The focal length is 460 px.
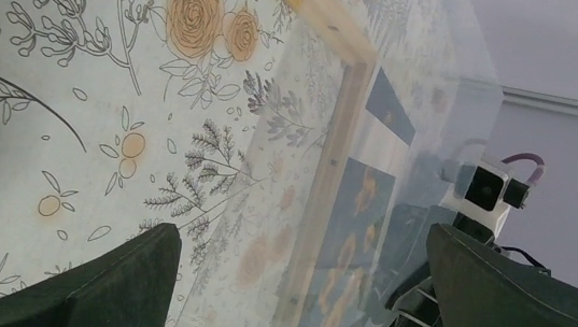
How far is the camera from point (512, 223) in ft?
3.17

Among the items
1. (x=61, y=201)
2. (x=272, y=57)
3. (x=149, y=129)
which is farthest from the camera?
(x=272, y=57)

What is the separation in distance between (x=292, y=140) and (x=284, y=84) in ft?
0.15

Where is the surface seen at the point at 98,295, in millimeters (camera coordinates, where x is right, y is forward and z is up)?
(-37, 92, -26)

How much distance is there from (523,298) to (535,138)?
101.1cm

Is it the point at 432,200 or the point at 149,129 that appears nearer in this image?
the point at 149,129

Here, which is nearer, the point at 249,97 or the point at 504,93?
the point at 249,97

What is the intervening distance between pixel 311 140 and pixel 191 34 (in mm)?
169

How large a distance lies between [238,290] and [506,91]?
870 mm

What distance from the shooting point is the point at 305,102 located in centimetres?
33.7

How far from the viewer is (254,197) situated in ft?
1.01

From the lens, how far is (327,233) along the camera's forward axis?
456mm

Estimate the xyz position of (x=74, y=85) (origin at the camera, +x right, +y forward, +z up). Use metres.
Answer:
(-0.076, 0.167, 0.028)

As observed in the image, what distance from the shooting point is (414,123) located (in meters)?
0.69

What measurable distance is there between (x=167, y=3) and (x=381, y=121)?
14.08 inches

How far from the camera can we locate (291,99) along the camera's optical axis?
317 millimetres

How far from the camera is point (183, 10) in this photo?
0.20m

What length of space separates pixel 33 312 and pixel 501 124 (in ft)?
3.48

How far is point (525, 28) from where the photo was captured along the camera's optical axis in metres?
0.67

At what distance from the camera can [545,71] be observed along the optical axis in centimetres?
81.6

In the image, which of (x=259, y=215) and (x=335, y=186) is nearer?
(x=259, y=215)

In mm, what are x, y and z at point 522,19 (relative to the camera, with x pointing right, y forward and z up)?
(332, 641, 204)

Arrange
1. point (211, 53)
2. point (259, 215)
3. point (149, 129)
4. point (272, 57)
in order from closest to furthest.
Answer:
point (149, 129)
point (211, 53)
point (272, 57)
point (259, 215)
